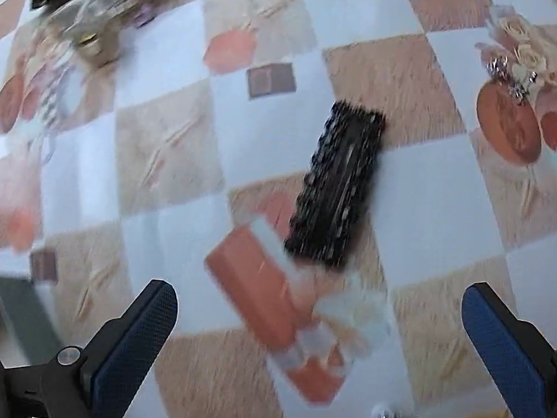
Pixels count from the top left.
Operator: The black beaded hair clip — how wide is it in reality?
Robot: 29mm
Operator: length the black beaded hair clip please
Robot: 78mm
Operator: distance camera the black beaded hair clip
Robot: 155mm
